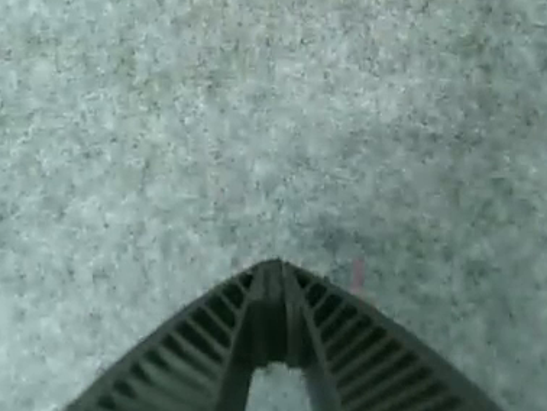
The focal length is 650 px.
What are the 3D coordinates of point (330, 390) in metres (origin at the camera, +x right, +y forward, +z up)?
(0.008, 0.096, -0.027)

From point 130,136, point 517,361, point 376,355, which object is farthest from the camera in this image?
point 130,136

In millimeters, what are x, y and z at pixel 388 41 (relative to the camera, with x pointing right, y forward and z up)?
(30, 170, 44)

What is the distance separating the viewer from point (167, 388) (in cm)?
9.8

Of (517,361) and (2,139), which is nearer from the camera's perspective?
(517,361)

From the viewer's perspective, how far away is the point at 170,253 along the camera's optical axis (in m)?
0.162

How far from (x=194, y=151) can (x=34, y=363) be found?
0.062 metres

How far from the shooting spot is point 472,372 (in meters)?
0.149

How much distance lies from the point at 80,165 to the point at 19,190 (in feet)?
0.053

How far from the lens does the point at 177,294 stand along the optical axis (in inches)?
6.28

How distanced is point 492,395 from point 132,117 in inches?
4.37

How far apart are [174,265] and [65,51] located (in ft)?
0.217

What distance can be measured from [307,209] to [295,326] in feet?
0.154

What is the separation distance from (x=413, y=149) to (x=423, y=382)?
0.079 m

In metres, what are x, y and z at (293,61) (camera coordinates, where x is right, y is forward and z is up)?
(0.005, 0.171, 0.038)

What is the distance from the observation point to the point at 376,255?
157 millimetres

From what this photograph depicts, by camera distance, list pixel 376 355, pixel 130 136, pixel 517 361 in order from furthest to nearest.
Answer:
pixel 130 136 > pixel 517 361 > pixel 376 355

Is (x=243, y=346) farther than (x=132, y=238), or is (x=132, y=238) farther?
(x=132, y=238)

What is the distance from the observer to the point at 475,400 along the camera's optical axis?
8.9cm

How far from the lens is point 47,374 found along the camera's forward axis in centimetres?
15.8

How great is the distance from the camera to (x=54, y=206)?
0.168 m

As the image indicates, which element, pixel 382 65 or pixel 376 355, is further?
pixel 382 65

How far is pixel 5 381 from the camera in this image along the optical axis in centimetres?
15.9
